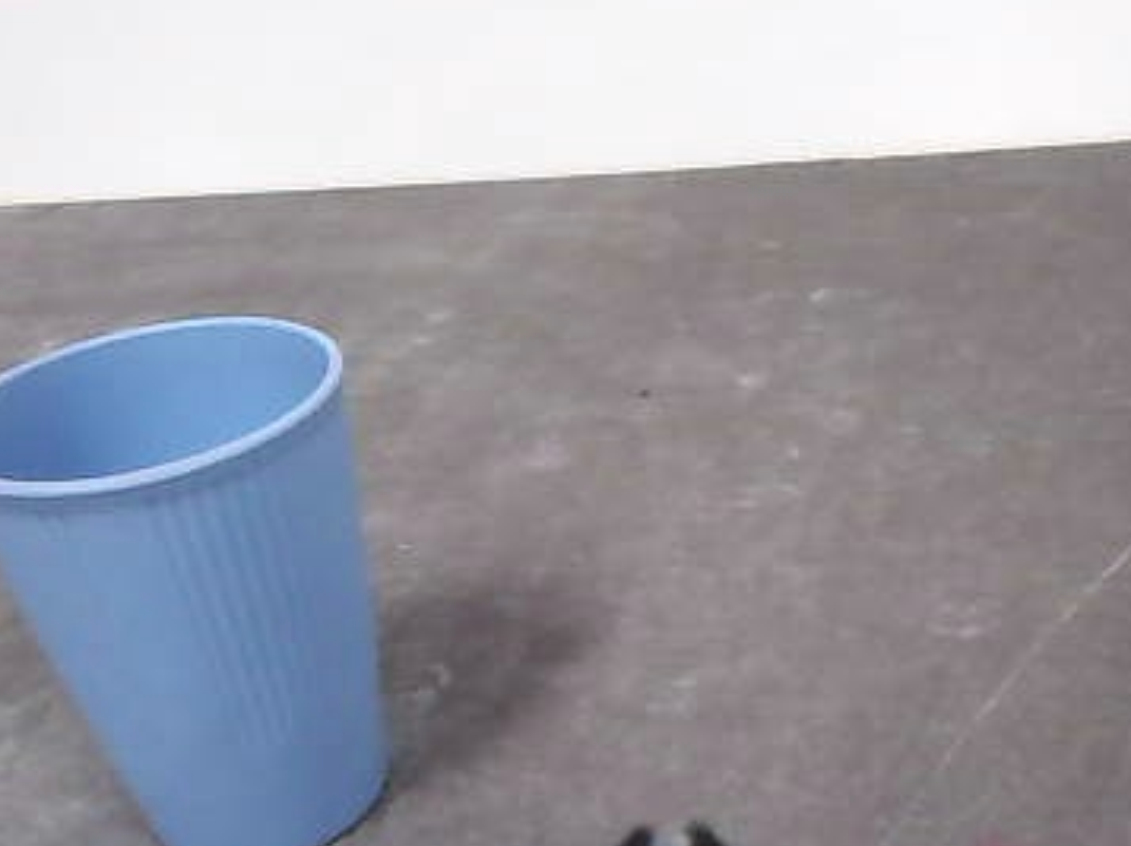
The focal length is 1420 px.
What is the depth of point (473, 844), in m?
0.32
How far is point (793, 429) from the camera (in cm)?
48.5
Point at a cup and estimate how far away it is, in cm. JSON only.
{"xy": [156, 483], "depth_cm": 25.2}
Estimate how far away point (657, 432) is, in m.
0.50
